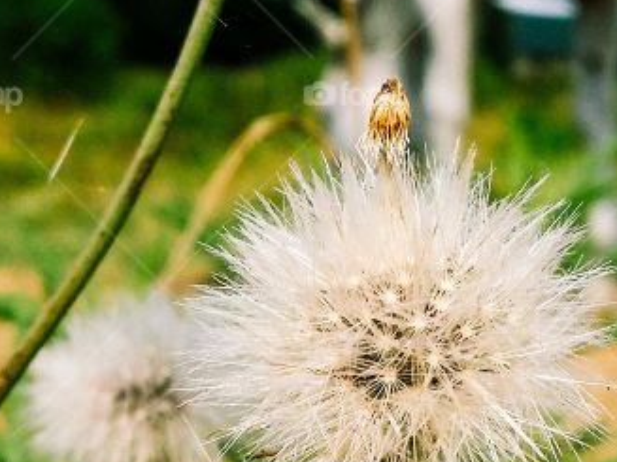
<question>Can you see whether the second dandelion seed head @ (119, 398) or the dandelion seed head @ (399, 336) is farther from the camera?</question>
<answer>the second dandelion seed head</answer>
